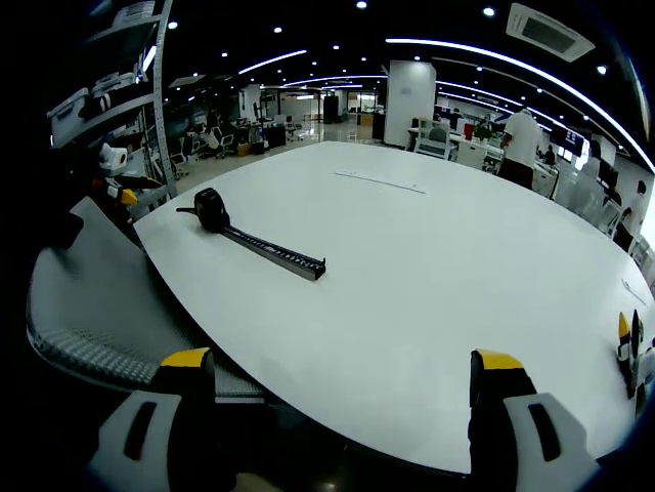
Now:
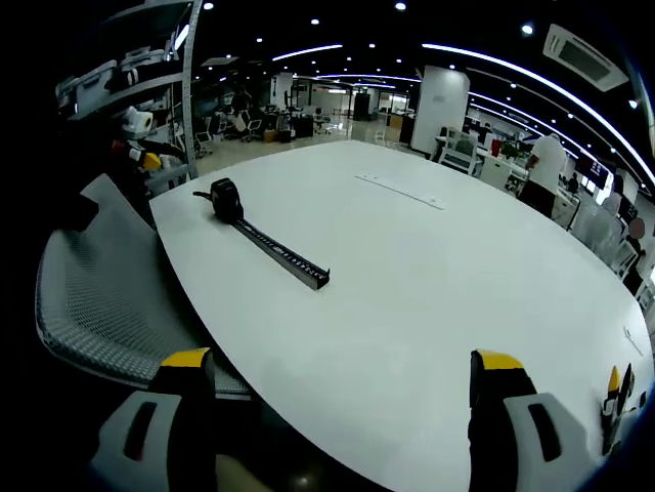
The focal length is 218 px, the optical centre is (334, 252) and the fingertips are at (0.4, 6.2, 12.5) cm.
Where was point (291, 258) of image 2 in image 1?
[284, 255]
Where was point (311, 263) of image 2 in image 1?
[305, 256]
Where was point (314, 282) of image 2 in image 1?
[311, 273]
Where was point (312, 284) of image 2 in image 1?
[309, 276]
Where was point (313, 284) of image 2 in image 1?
[310, 276]
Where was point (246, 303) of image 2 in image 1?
[243, 304]
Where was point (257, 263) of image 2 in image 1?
[249, 265]
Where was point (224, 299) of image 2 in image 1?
[221, 303]
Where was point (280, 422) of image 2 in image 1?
[296, 418]
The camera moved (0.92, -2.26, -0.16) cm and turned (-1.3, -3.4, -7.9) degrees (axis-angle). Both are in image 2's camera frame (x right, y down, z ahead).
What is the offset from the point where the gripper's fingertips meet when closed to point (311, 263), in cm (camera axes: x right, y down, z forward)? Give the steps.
Same point in image 1: (305, 256)
Lens distortion: small
Corrected for the turn = (305, 256) rotated by (1.3, 3.4, 7.9) degrees = (318, 248)
Shift in y = 248 - 263 = -15 px
Pixels from centre = 248 - 252 = -4 px
Depth = (focal length · move down - pixels from centre · move ahead) / shift = (218 · (-2.26) - (-4) · (-0.16)) / (-15) = (-492.68 - 0.64) / (-15) = -493.32 / (-15) = 32.9 cm
Right of the camera = (x - centre x) · depth / focal length = (311 - 334) · 32.9 / 218 = -3.5 cm
Down from the camera = (y - centre y) · depth / focal length = (263 - 252) · 32.9 / 218 = 1.7 cm
Offset = (right, down, depth) - fingertips = (-3.5, 1.7, 32.9) - (0.4, 6.2, 12.5) = (-3.9, -4.5, 20.4) cm
If I closed now, would that point be between the fingertips? no
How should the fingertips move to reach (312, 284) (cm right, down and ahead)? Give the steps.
Same point in image 1: (309, 276)
Lens distortion: small
Corrected for the turn = (309, 276) rotated by (1.3, 3.4, 7.9) degrees = (319, 268)
Shift in y = 268 - 284 = -16 px
Pixels from centre = 268 - 252 = 16 px
Depth = (focal length · move down - pixels from centre · move ahead) / shift = (218 · (-2.26) - 16 · (-0.16)) / (-16) = (-492.68 - (-2.56)) / (-16) = -490.12 / (-16) = 30.6 cm
Right of the camera = (x - centre x) · depth / focal length = (312 - 334) · 30.6 / 218 = -3.1 cm
Down from the camera = (y - centre y) · depth / focal length = (284 - 252) · 30.6 / 218 = 4.5 cm
Offset = (right, down, depth) - fingertips = (-3.1, 4.5, 30.6) - (0.4, 6.2, 12.5) = (-3.5, -1.7, 18.1) cm
If I closed now, would that point be between the fingertips? no
